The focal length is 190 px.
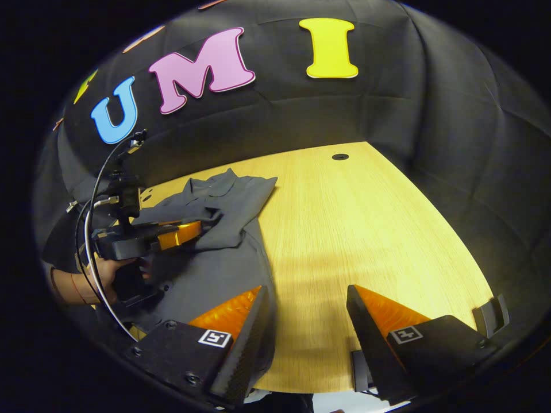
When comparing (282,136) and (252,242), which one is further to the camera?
(282,136)

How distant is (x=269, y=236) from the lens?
1.084 feet

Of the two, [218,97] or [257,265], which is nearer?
[257,265]

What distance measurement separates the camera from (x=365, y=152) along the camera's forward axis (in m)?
0.53

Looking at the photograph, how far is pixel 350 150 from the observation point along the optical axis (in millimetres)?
567

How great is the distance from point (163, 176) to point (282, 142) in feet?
1.96

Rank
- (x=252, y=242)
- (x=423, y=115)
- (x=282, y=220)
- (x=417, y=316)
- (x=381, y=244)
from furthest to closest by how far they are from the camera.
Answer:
(x=423, y=115)
(x=282, y=220)
(x=252, y=242)
(x=381, y=244)
(x=417, y=316)

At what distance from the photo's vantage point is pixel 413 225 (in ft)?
0.81

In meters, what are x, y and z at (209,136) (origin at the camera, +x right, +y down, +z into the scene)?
(-0.253, -0.292, 0.611)

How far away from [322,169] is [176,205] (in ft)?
1.54

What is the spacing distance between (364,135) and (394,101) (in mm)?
197

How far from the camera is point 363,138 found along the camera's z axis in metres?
0.59

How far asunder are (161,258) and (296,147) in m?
0.60

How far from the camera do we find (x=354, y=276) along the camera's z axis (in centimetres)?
21.6

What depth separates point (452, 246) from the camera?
18.4 centimetres

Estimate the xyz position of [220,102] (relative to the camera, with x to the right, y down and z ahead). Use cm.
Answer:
(-19.5, -38.5, 49.9)

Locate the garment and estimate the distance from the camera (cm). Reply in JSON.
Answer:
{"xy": [220, 240], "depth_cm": 32.7}

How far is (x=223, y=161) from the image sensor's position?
28.17 inches
